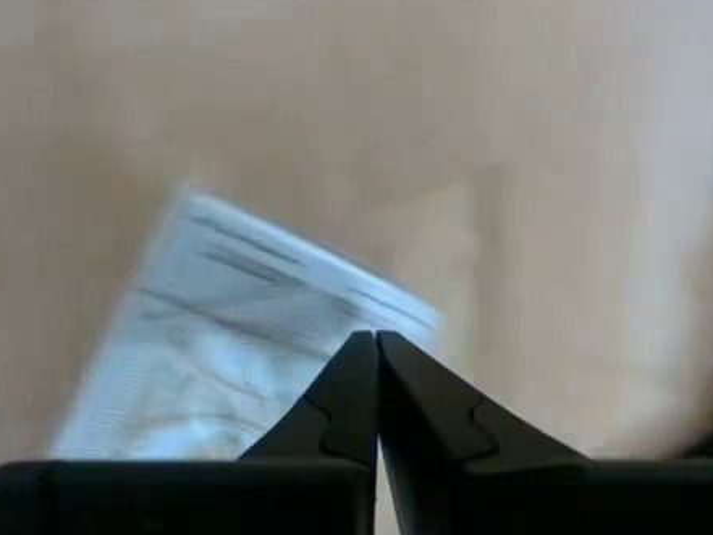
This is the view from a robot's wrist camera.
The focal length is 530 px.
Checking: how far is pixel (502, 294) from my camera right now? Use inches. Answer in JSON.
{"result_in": 6.2}
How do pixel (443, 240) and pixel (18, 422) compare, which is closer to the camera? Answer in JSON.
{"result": "pixel (18, 422)"}
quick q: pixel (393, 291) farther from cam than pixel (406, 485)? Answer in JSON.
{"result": true}
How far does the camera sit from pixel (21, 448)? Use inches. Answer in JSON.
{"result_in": 4.5}
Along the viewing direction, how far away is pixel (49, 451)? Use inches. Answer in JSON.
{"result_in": 4.6}
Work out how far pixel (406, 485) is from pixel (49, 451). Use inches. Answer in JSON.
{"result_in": 3.5}
